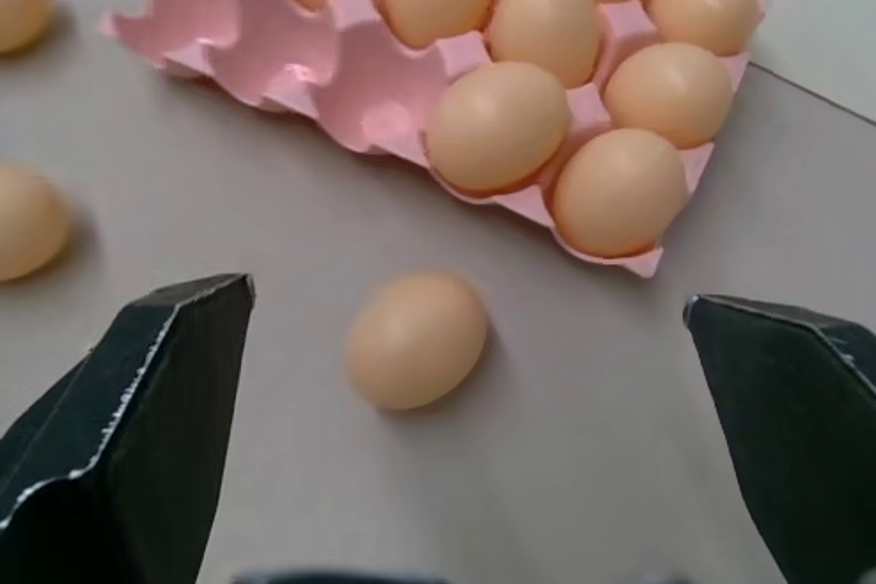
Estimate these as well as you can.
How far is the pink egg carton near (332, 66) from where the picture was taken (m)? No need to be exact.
Maybe 0.26 m.
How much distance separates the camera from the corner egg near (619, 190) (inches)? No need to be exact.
Depth: 9 in.
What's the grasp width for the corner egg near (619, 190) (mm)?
It's about 38 mm across.
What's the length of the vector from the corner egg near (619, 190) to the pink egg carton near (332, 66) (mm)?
Straight line: 117 mm.
